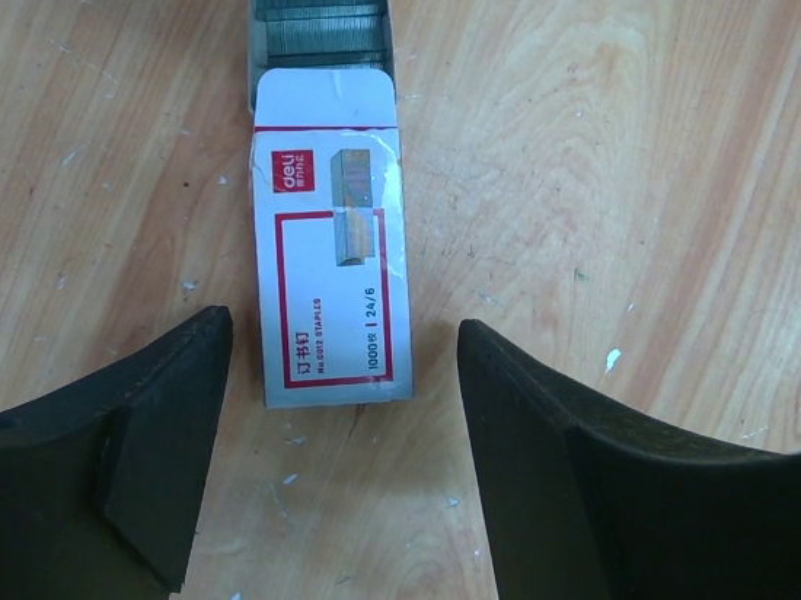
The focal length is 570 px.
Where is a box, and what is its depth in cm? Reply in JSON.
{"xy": [326, 176], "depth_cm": 13.9}
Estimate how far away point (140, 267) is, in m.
0.151
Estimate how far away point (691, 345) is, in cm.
16.3
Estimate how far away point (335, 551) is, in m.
0.155
